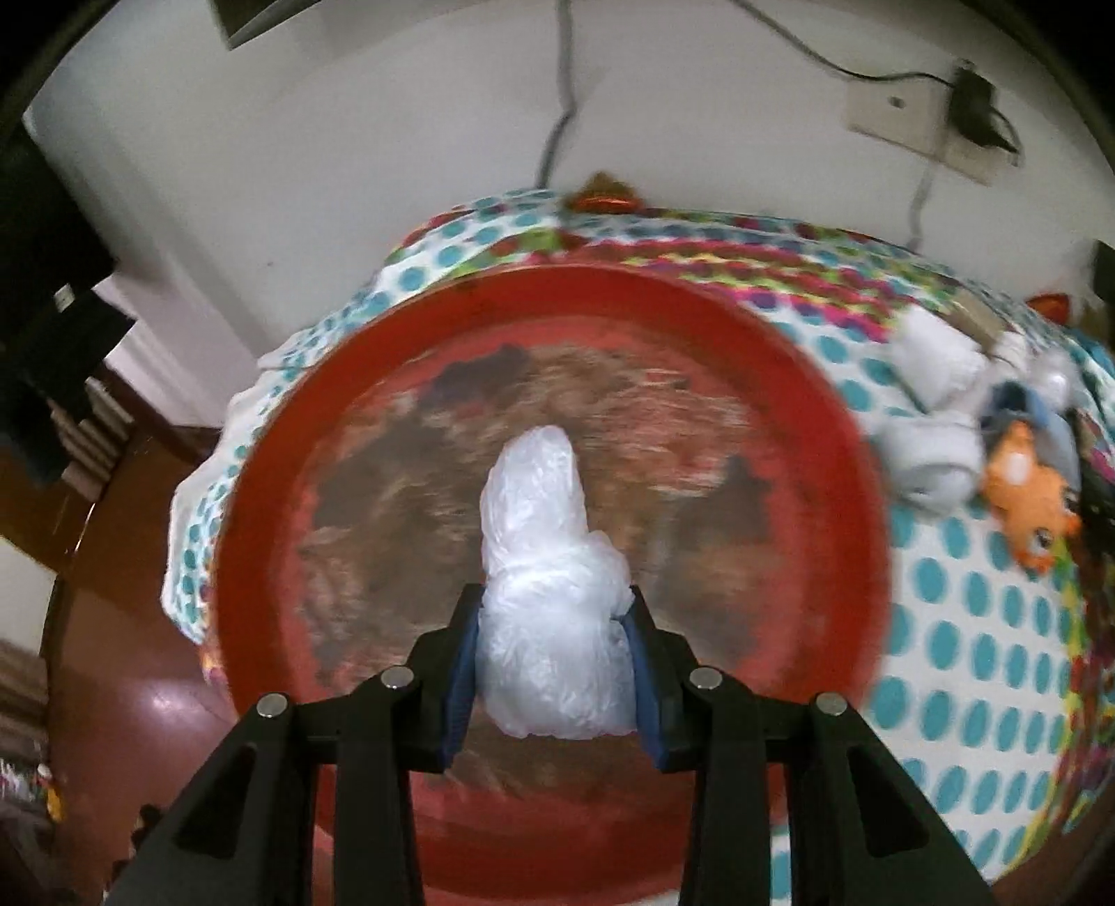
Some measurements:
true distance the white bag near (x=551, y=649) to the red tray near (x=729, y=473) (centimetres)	13.7
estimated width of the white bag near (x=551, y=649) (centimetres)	3.7
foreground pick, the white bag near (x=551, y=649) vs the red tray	white bag
